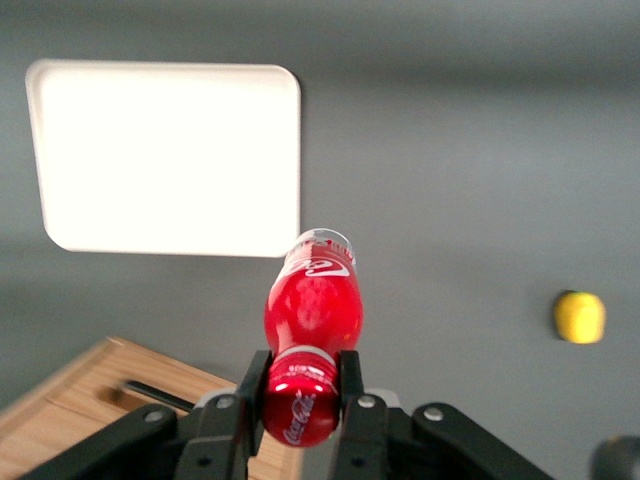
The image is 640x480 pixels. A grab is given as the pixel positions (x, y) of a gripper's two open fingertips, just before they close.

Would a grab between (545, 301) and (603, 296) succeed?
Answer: Yes

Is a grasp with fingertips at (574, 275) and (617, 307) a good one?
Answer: No

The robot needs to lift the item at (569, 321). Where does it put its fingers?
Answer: [[545, 322], [601, 300]]

